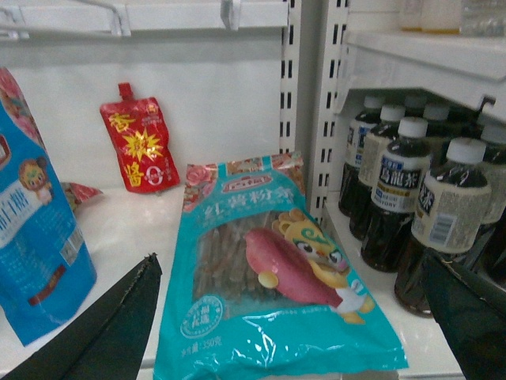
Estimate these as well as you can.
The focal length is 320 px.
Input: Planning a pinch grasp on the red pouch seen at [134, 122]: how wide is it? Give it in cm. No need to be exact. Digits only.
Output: 9
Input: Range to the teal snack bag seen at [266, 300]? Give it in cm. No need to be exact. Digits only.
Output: 28
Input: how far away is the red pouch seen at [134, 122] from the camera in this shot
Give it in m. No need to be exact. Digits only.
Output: 0.49
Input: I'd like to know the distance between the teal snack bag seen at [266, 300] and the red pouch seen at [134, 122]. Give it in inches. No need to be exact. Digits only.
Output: 14
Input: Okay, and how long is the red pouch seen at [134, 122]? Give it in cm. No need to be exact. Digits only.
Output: 17
